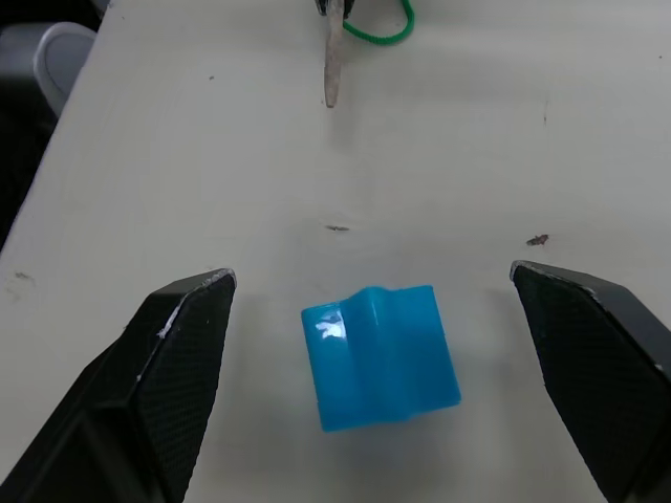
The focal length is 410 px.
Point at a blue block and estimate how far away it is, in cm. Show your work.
Location: (381, 362)
Opposite edges: (311, 367), (445, 342)
Apparent size = sqrt((445 - 311)^2 + (367 - 342)^2) = 136 px
Actual size: about 3.1 cm
Depth = focal length * actual size / apparent size = 410 * 3.1 / 136 = 9.3 cm
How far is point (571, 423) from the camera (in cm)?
7.8
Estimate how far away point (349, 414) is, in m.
0.088
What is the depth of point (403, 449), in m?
0.098
